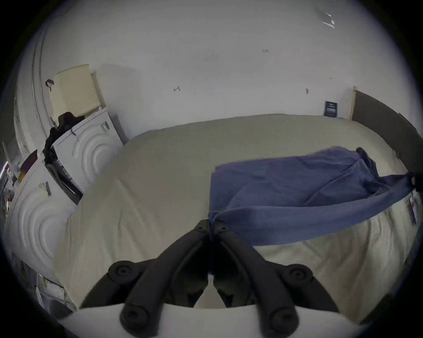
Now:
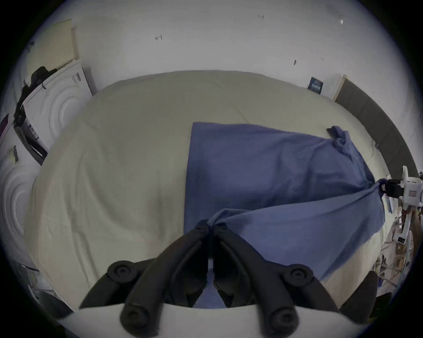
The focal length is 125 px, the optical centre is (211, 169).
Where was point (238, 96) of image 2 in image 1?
[259, 148]
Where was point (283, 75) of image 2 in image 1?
[300, 106]
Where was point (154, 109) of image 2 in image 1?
[181, 173]
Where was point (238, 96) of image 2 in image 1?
[259, 149]
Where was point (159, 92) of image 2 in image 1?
[184, 150]
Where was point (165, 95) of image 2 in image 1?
[190, 155]
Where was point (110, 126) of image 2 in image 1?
[142, 188]
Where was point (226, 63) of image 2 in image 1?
[244, 106]
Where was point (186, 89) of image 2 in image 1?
[209, 145]
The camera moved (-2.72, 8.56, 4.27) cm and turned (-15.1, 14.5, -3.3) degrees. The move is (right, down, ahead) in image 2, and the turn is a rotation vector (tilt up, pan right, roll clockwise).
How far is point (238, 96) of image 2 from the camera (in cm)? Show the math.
Match in image 1: (259, 149)
Lens distortion: too large to triangulate
Depth ~ 42.8 cm
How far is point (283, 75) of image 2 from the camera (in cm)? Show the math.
Match in image 1: (300, 106)
Lens distortion: too large to triangulate
Depth ~ 67.7 cm
